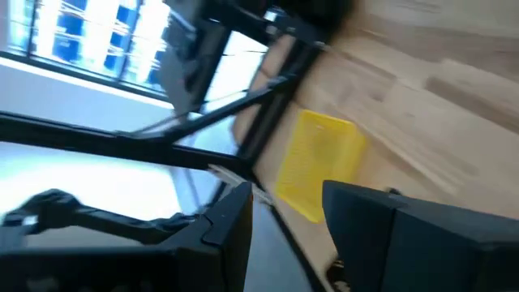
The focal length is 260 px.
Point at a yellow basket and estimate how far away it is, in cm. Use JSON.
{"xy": [327, 147], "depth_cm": 44.8}
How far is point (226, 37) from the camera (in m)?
0.782
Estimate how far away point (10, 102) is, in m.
2.418
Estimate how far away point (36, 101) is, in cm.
251.5
